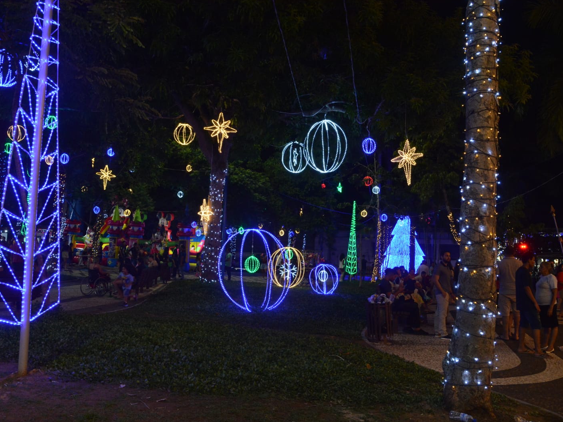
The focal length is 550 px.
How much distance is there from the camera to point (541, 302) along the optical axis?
11329 millimetres

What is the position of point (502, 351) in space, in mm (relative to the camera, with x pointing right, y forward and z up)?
(4362, 10937, -2783)

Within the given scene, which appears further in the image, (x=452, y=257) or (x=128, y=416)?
(x=452, y=257)

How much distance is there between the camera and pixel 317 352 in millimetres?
9101

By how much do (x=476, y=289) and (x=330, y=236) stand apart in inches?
1819

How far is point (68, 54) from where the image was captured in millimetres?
11790

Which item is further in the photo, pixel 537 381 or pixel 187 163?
pixel 187 163

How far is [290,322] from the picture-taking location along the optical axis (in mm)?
13572

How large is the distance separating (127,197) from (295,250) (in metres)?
20.9

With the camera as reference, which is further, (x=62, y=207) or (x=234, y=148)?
(x=62, y=207)

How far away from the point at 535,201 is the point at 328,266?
1382 centimetres

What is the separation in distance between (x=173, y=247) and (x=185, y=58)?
23635 millimetres

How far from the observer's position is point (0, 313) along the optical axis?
1300 cm

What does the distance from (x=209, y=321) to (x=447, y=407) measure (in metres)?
7.51

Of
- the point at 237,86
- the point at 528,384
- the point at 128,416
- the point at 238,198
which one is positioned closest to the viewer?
the point at 128,416

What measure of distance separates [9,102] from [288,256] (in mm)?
9655

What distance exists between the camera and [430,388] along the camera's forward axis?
715 centimetres

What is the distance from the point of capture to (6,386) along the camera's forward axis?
658cm

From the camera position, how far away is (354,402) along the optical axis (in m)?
6.38

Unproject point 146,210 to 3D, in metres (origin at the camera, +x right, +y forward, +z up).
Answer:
(-10.16, 41.78, 0.05)

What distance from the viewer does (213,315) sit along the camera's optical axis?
46.7 feet

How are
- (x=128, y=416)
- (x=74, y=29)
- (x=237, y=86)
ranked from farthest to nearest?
(x=237, y=86), (x=74, y=29), (x=128, y=416)

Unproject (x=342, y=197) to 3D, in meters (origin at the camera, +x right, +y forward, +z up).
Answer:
(5.78, 52.28, 1.30)
